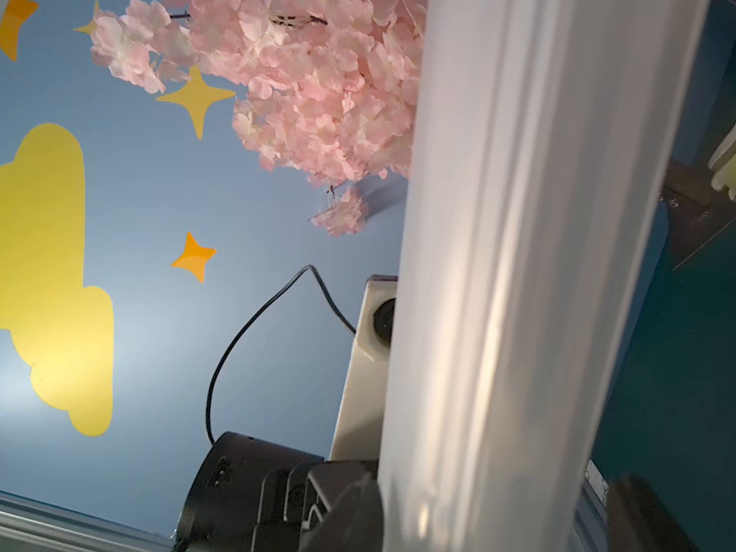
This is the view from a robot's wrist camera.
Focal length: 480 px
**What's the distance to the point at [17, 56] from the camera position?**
The point at [17, 56] sits about 0.738 m away.

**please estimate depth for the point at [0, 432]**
Around 0.793 m.

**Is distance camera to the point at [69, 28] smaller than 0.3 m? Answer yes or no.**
No

